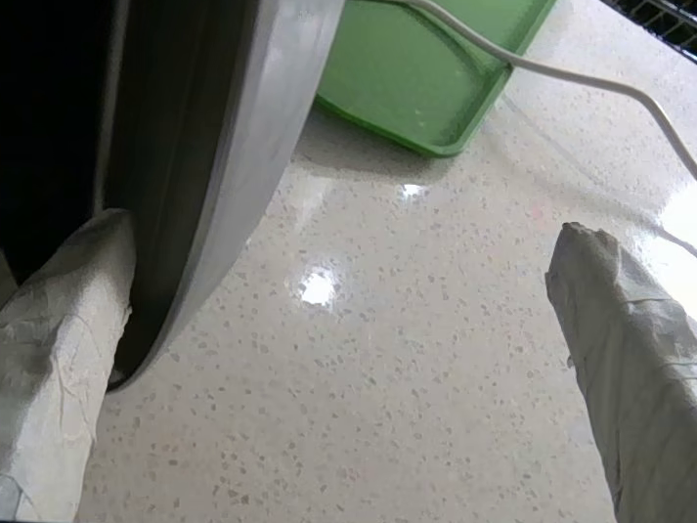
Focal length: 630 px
The z-distance from the camera to the spot at (639, 1) is 98cm.
Given the green tray at (439, 45) and the spot at (495, 381), the farther one from the lens is the green tray at (439, 45).
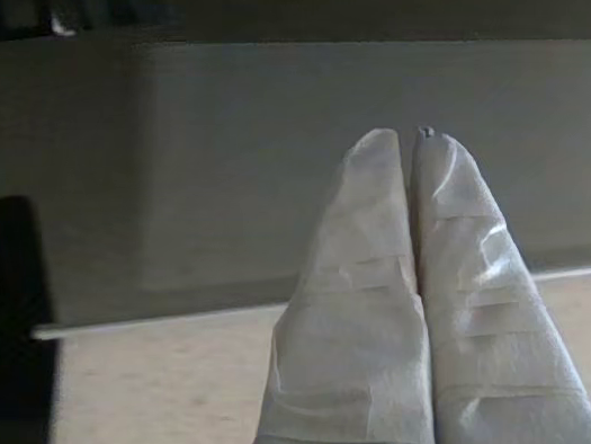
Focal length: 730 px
The z-distance from the camera to the spot at (179, 352) is 34cm.
